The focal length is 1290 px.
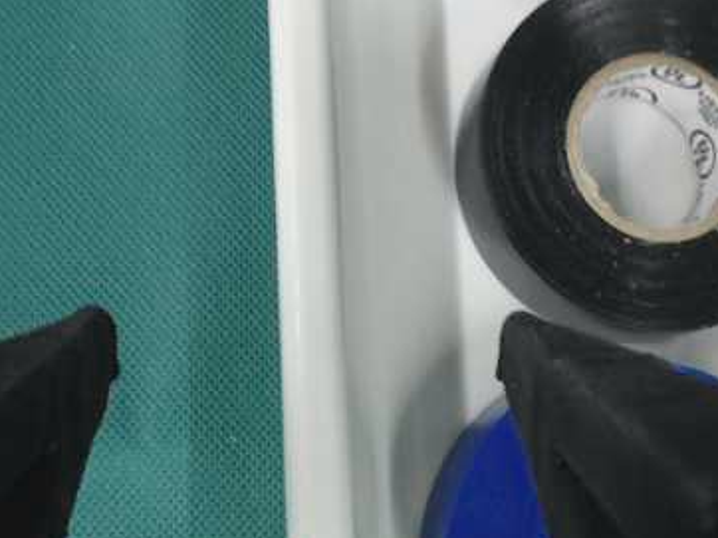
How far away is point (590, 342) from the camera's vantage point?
137mm

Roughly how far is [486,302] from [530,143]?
0.034 meters

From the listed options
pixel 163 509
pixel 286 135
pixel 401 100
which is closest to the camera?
pixel 286 135

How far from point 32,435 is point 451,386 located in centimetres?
14.1

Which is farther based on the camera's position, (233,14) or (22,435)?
(233,14)

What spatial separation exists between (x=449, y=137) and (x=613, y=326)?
0.051 meters

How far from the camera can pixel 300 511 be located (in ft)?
0.672

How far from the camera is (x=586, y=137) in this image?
0.874 feet

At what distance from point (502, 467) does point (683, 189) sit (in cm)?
7.5

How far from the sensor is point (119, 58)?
0.836 ft

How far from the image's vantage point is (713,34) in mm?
255

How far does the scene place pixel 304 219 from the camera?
0.694 feet

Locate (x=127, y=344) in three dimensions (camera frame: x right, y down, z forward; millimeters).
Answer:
(-44, 14, 245)

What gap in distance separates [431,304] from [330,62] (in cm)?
5.9

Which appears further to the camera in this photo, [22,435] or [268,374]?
[268,374]

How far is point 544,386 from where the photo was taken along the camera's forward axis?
0.443 ft

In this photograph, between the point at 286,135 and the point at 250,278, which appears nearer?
the point at 286,135

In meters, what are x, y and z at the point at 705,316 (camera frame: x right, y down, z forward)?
(0.065, 0.009, 0.244)

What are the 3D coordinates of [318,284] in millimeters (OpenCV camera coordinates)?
(-7, 3, 209)

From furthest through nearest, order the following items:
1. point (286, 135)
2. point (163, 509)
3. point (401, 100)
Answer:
point (401, 100)
point (163, 509)
point (286, 135)

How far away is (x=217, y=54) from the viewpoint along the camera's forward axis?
258 mm

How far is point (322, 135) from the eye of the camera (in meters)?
0.214

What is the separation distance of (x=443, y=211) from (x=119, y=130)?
0.066 meters
